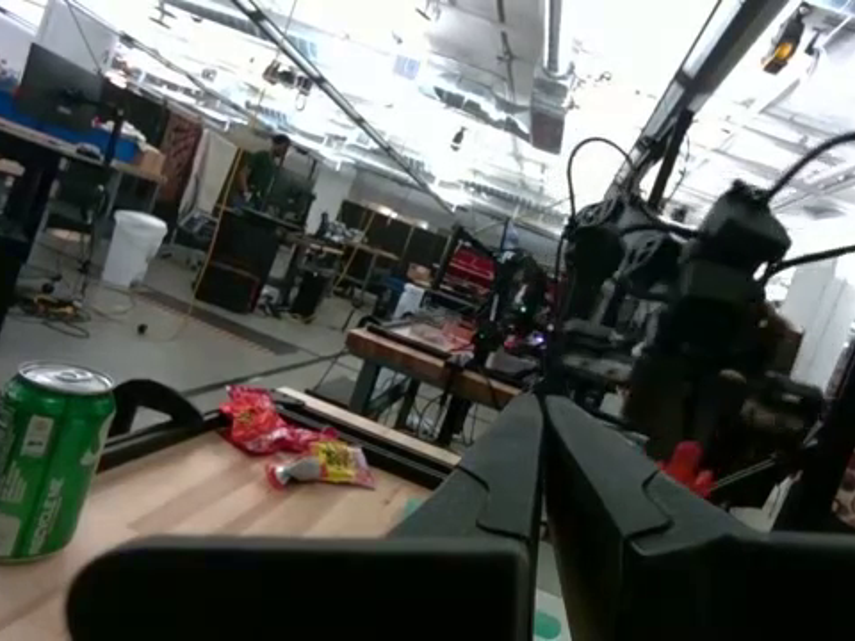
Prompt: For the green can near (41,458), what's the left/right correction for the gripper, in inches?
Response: Close to 11.7 inches left.

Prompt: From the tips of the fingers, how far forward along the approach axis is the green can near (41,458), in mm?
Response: The green can near (41,458): 213 millimeters.

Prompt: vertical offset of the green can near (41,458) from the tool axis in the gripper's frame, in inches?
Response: The gripper should go 5.8 inches down.

